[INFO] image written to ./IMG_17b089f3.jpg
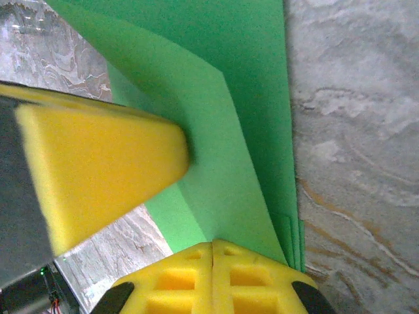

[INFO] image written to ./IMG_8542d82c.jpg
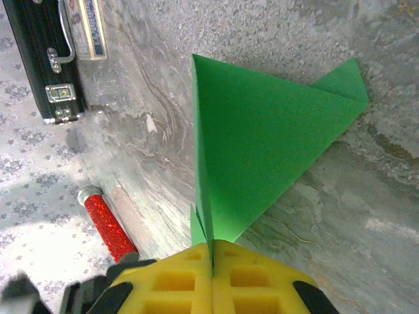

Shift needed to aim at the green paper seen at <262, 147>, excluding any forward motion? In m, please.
Jog 0.021 m to the right and 0.030 m up.
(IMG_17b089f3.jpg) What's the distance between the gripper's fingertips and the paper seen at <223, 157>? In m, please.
Around 0.037 m, I'd say.
